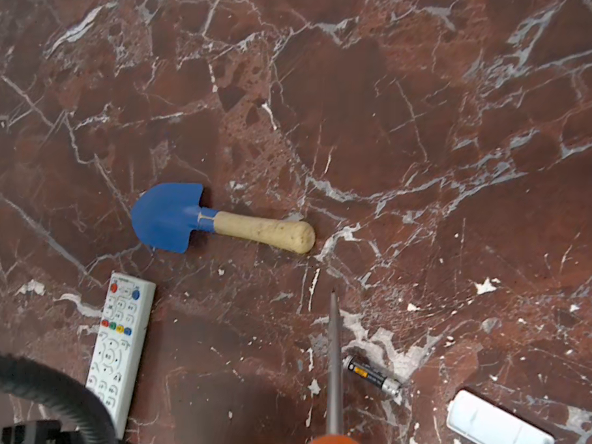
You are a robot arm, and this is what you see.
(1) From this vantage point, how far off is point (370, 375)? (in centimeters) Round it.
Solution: ~30 cm
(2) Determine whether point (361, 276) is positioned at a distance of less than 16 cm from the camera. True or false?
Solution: false
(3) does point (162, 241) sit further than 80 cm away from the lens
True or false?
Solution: false
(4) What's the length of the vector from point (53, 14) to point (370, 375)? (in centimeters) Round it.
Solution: ~56 cm
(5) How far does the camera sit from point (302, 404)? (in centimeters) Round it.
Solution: ~33 cm
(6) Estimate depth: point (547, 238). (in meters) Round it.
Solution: ~0.27 m
